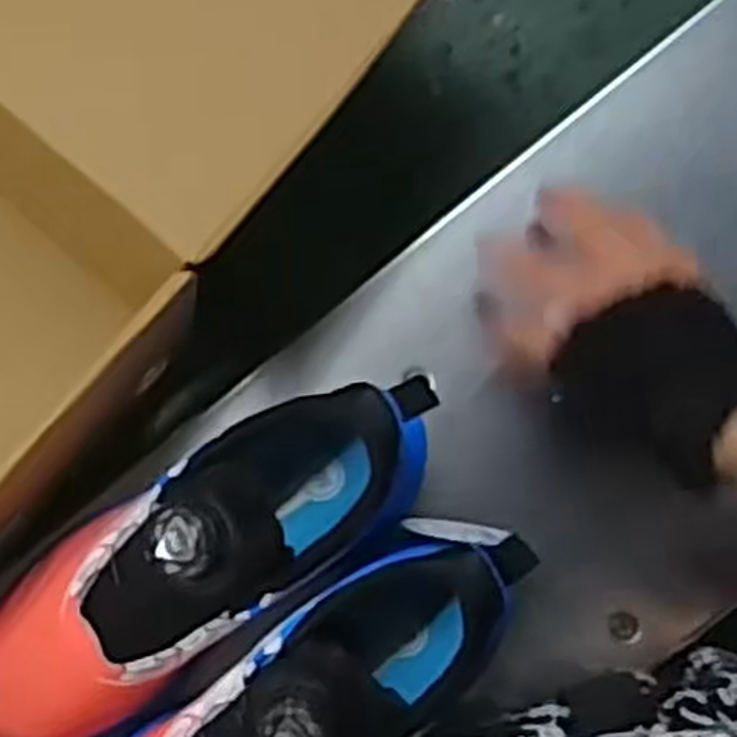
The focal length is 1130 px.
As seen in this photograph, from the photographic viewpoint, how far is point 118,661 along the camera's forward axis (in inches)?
18.54

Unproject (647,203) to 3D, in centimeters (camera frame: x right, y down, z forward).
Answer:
(13.8, -8.0, 62.0)

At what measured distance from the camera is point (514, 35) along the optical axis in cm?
64.8

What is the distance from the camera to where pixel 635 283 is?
1.659 ft

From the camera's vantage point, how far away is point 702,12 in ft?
2.06

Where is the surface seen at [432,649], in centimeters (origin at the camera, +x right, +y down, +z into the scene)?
(2.8, 12.8, 51.0)

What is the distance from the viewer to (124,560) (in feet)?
1.54

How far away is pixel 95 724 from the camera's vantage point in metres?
0.47

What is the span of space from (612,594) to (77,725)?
0.33 metres

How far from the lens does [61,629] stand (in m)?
0.48

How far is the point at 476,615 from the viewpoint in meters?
0.46

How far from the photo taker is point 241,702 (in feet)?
1.48

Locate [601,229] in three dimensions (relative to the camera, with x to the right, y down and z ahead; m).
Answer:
(0.100, -0.058, 0.531)

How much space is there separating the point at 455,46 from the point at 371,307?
0.514 ft

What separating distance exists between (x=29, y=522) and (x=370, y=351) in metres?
0.19
